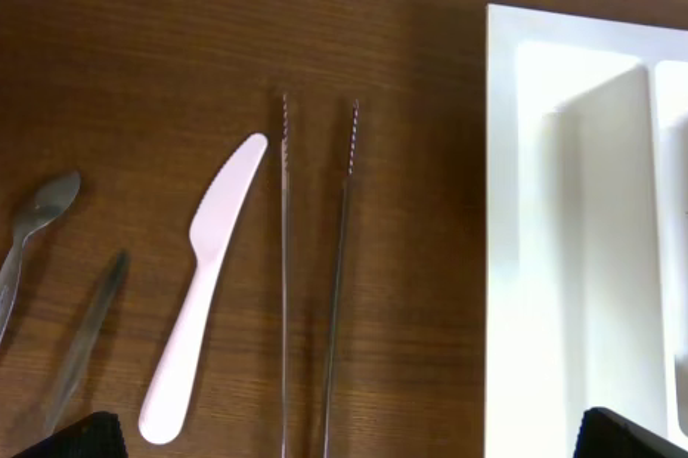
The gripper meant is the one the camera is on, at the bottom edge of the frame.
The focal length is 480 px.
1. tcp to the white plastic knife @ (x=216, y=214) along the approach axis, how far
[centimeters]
Something like 17.7 cm.
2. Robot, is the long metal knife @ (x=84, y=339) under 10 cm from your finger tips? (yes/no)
no
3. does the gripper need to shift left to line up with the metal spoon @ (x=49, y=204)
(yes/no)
yes
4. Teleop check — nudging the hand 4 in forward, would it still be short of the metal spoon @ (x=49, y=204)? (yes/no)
yes
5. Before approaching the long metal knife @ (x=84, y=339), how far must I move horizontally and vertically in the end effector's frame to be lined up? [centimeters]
You'd move 13.8 cm to the left and 6.9 cm down.
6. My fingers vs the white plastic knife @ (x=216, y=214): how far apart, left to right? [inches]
From here, 2.9 in to the left.
